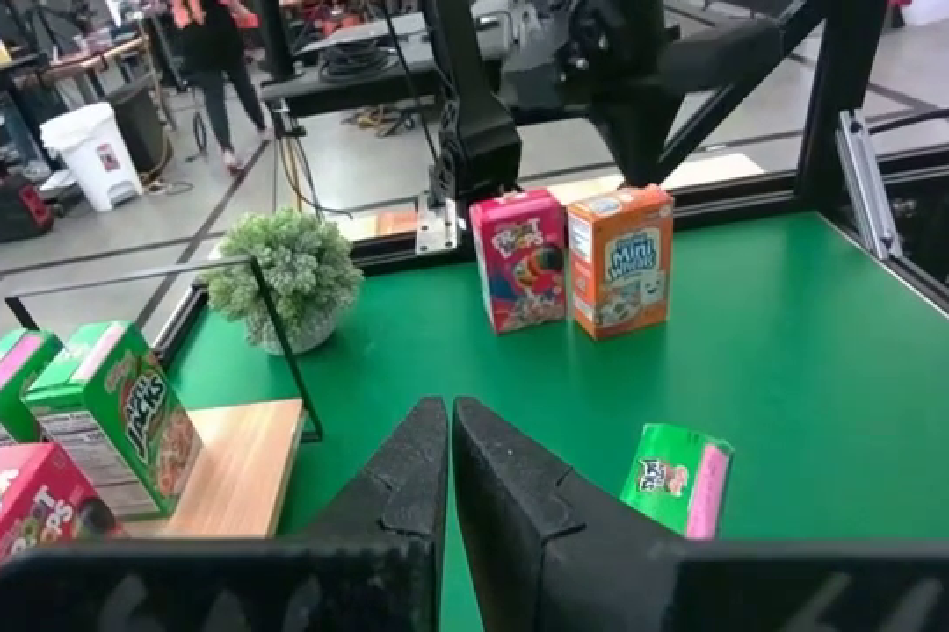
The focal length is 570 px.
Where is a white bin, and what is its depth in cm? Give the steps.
Position in the image: (81, 134)
Edges: (72, 111), (110, 207)
Apparent size = sqrt((110 - 72)**2 + (207 - 111)**2) = 103 px
Actual size ~ 61.8 cm
Depth = focal length * actual size / apparent size = 570 * 61.8 / 103 = 342.0 cm
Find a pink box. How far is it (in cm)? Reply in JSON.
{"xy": [519, 218], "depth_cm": 48.7}
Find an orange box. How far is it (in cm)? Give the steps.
Position in the image: (621, 222)
Edges: (569, 263), (669, 260)
Apparent size = sqrt((669 - 569)**2 + (263 - 260)**2) = 100 px
Actual size ~ 8.2 cm
Depth = focal length * actual size / apparent size = 570 * 8.2 / 100 = 46.7 cm
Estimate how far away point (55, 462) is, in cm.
28.9
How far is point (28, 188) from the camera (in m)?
3.423
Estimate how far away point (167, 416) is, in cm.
40.4
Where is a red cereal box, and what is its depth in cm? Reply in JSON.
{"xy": [27, 502], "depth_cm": 26.8}
